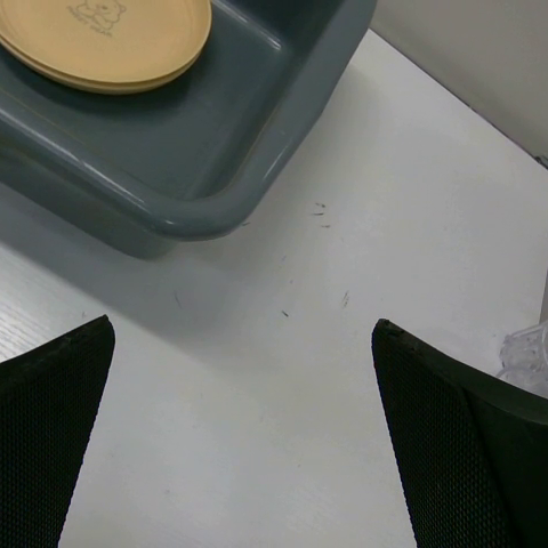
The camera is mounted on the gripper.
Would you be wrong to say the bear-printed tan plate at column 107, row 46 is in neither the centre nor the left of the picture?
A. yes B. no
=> A.
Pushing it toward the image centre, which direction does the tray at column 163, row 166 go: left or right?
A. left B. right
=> B.
